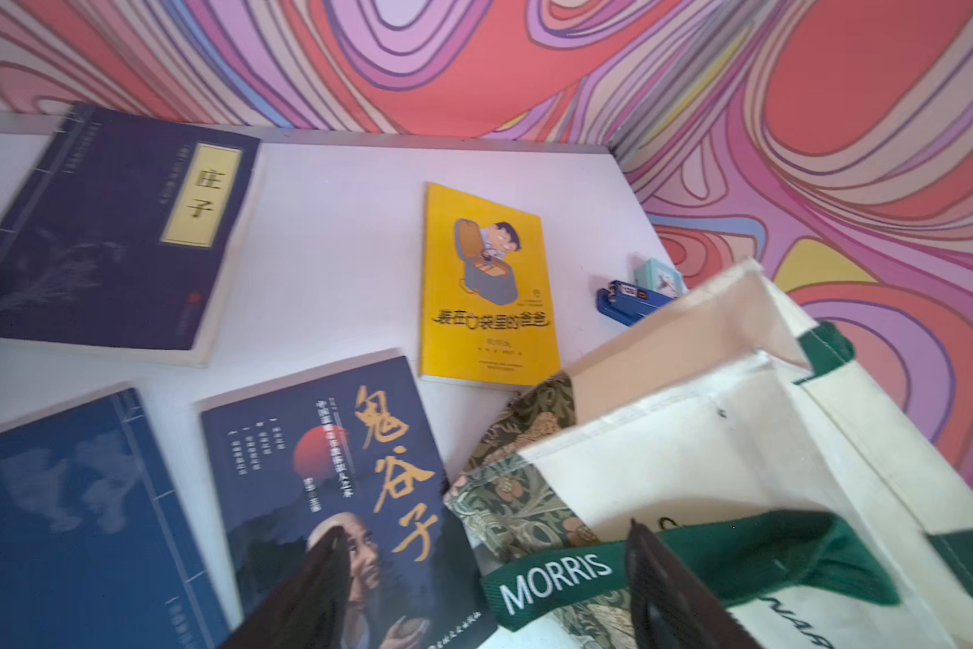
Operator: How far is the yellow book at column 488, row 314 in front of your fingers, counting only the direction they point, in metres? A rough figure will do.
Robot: 0.29 metres.
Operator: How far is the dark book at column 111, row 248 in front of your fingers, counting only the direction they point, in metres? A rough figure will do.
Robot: 0.19 metres.
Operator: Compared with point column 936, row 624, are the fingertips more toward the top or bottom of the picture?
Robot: Top.
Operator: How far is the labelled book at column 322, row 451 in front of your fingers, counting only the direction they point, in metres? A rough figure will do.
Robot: 0.15 metres.
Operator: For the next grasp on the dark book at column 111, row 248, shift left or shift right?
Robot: Left.
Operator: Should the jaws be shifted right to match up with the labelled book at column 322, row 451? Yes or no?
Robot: No.
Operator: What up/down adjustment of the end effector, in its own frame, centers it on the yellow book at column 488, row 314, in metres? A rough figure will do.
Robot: Down 0.07 metres.
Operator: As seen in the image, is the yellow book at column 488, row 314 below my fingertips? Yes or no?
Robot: No.
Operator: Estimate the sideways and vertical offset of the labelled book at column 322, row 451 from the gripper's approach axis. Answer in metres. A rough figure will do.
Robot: Left 0.12 metres, down 0.11 metres.
